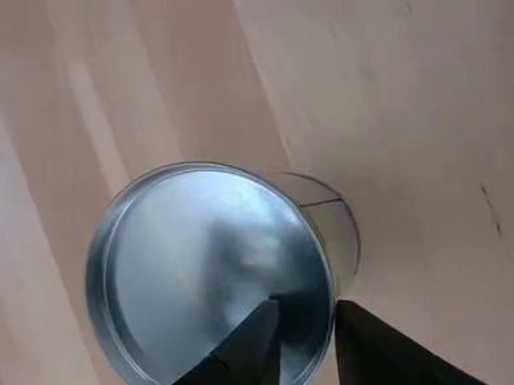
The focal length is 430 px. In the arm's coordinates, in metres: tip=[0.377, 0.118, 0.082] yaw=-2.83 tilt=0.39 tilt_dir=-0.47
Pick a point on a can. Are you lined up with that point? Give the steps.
Can: pixel (222, 238)
Where the gripper would land: (307, 314)
Gap right in the picture ≈ -0.023 m
Gap up in the picture ≈ 0.020 m
Picture right, in the arm's axes = (cos(yaw), sin(yaw)) = (cos(-2.83), sin(-2.83)) = (-0.952, -0.307)
Picture up, in the arm's axes = (-sin(yaw), cos(yaw)) = (0.307, -0.952)
Move = gap right × picture right + gap up × picture up = -0.023 × (-0.952, -0.307) + 0.020 × (0.307, -0.952) = (0.028, -0.012) m
New position = tip + move = (0.377, 0.118) + (0.028, -0.012) = (0.405, 0.106) m
Distance to move = √(0.028² + (-0.012)²) = 0.030 m
Lined up (within 0.02 m)? 0.030 ≥ 0.02, so no
